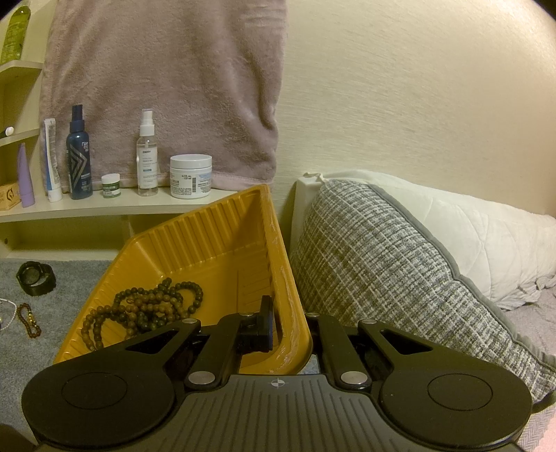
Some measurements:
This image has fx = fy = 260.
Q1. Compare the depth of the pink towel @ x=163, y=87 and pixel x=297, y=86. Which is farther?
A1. pixel x=297, y=86

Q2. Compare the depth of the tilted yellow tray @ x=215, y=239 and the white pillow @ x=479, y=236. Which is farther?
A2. the white pillow

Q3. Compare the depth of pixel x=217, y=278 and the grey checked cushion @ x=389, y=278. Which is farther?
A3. pixel x=217, y=278

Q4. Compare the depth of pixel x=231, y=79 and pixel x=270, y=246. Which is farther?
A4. pixel x=231, y=79

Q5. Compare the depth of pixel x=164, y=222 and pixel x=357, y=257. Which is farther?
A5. pixel x=164, y=222

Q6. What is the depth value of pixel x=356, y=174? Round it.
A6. 41 centimeters

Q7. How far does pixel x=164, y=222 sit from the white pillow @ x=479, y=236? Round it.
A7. 58 centimeters

